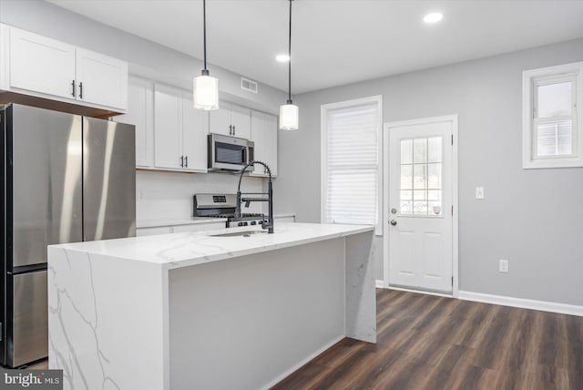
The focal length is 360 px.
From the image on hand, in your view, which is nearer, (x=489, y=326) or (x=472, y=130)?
(x=489, y=326)

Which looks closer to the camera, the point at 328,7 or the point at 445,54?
the point at 328,7

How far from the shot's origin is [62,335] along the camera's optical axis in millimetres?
1729

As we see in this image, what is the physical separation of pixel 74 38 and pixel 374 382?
3.39 metres

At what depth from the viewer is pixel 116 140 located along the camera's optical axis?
2.94m

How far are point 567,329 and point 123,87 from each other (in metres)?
4.37

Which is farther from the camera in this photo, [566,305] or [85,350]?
[566,305]

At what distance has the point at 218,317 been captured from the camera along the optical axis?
1.84 metres

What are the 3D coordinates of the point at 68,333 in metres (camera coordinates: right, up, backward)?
(-1.04, -0.65, -1.69)

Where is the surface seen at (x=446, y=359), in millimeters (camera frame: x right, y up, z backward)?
(1073, -1136, -2510)

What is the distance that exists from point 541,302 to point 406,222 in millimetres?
1532

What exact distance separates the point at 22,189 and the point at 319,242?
6.68 feet

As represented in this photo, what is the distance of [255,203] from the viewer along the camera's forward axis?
558 cm

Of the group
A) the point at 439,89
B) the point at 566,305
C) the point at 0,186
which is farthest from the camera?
the point at 439,89

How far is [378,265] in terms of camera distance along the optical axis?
4.61 metres

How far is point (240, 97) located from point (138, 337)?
3.58 m

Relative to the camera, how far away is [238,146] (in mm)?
4637

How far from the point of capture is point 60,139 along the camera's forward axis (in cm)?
260

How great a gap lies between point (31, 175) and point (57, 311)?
46.1 inches

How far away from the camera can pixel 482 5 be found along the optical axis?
286 centimetres

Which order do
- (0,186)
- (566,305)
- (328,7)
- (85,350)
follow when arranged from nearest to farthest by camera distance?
1. (85,350)
2. (0,186)
3. (328,7)
4. (566,305)

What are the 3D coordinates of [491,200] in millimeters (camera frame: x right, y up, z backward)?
(2144, -64, -3895)

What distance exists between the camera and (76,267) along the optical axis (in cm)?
163
